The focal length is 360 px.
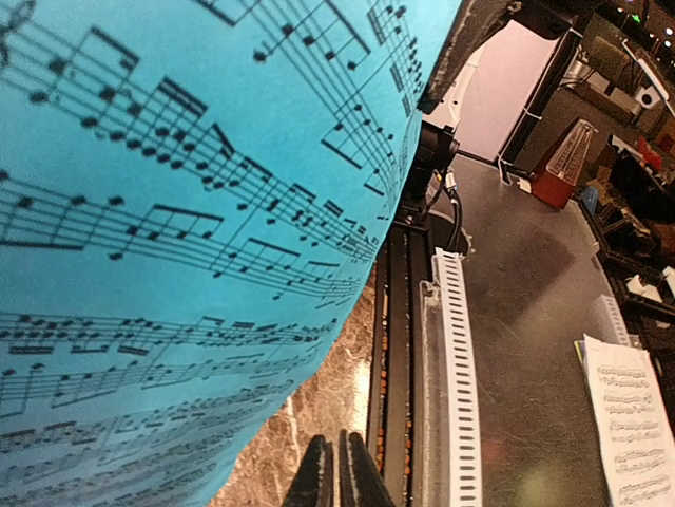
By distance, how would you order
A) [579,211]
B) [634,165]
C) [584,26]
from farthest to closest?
[634,165]
[579,211]
[584,26]

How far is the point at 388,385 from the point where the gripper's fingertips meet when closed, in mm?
285

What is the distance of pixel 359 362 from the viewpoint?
0.367 metres

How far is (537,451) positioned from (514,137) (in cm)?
63.4

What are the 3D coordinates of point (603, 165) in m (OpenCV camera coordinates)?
(2.804, -0.912, 2.875)

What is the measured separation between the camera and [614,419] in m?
0.365

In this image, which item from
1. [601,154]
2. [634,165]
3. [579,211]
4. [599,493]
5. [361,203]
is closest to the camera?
[361,203]

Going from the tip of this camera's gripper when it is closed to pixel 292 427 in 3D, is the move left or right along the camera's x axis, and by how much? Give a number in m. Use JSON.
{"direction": "left", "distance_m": 0.036}

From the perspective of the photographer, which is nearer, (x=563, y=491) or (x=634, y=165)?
(x=563, y=491)

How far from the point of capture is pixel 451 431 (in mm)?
331

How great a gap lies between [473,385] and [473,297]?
0.432 feet

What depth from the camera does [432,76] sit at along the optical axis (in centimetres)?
8.7

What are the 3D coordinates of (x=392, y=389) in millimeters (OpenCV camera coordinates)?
(66, 139, 355)

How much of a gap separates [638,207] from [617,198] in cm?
23.4

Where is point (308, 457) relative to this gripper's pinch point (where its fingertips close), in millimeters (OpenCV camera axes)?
(-7, -6, -16)

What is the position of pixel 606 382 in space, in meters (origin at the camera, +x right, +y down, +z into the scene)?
(0.412, 0.189, 0.403)

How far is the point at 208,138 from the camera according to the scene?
48mm

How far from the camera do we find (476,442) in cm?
32.6

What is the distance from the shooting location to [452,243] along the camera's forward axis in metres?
0.528

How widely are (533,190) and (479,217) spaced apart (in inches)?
9.43

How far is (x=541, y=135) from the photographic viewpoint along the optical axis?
2.210 feet

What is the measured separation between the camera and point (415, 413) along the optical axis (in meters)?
0.341

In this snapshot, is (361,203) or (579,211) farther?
(579,211)

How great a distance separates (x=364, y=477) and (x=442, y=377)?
0.339 metres

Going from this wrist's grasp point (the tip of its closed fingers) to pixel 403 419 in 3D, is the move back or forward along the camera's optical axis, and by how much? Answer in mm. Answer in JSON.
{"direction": "forward", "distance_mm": 241}

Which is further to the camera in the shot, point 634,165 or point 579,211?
point 634,165

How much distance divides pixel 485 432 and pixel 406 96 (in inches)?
14.86
